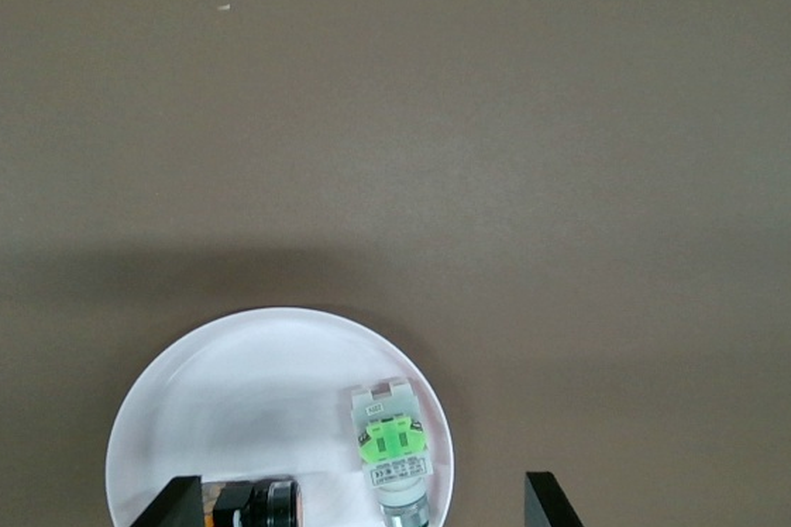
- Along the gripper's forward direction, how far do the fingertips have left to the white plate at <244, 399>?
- 13.7 cm
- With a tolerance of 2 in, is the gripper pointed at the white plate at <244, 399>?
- No
